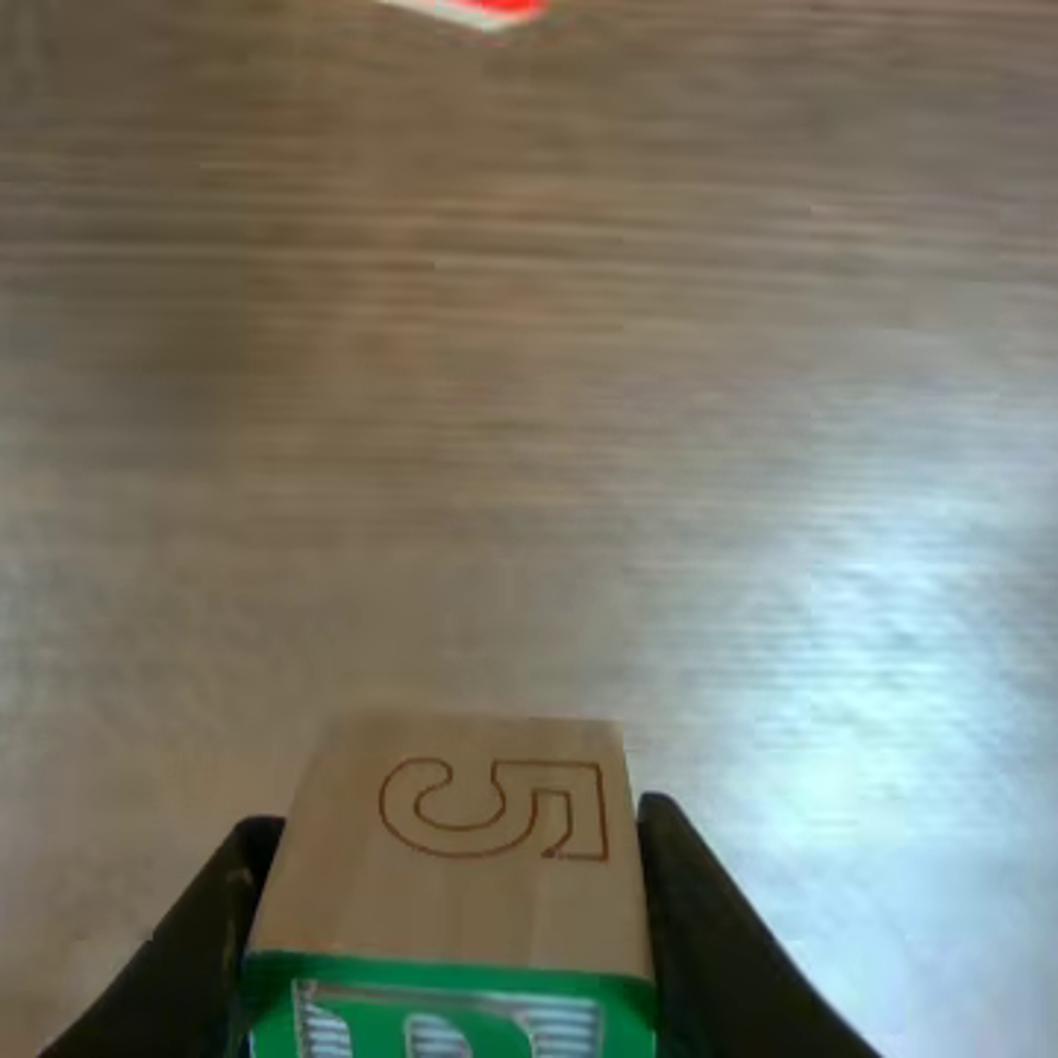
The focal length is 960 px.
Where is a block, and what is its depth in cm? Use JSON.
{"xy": [451, 930], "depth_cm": 7.1}
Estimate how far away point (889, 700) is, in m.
0.165
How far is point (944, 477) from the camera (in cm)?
14.7
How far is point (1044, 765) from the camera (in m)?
0.172
